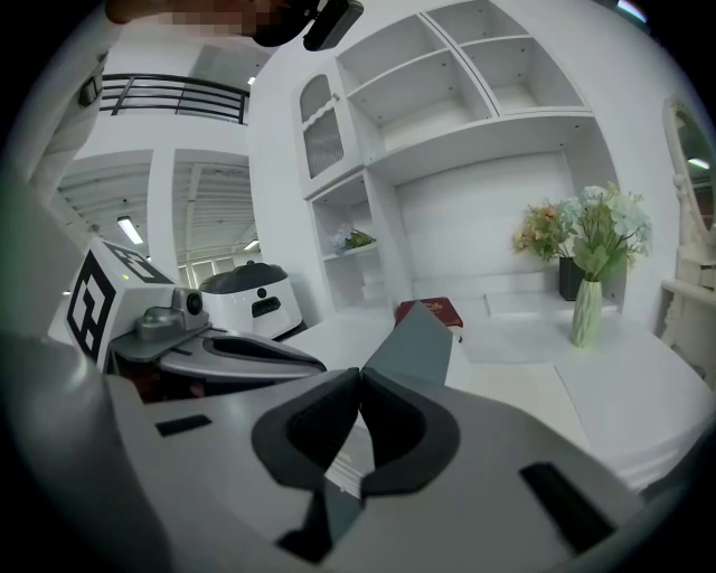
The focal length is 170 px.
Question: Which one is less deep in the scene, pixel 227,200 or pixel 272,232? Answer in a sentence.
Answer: It looks like pixel 272,232 is nearer.

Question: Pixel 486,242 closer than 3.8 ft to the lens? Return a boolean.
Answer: true

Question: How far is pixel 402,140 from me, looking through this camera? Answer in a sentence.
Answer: Its depth is about 1.9 ft.

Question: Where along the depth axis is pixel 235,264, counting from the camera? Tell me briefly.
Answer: Roughly 14.9 ft from the viewpoint.

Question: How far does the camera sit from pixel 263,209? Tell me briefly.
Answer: Maybe 4.4 ft.

